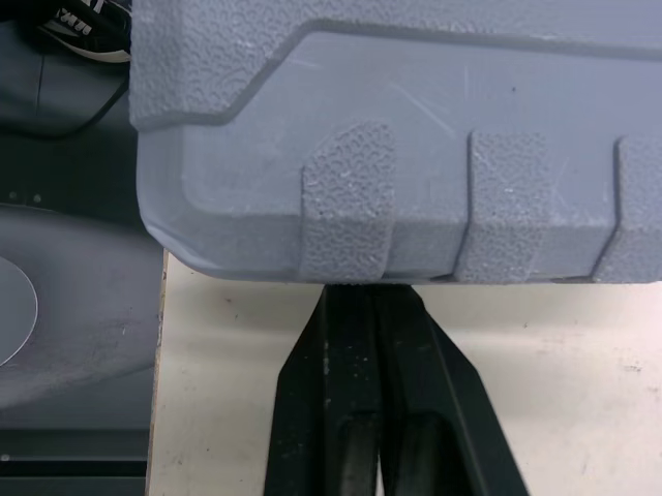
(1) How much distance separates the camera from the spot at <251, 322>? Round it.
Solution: ~0.11m
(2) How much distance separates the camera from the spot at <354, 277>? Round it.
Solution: ~0.06m
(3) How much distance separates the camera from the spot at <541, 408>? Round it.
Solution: ~0.12m
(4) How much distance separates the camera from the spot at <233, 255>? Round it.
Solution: ~0.06m
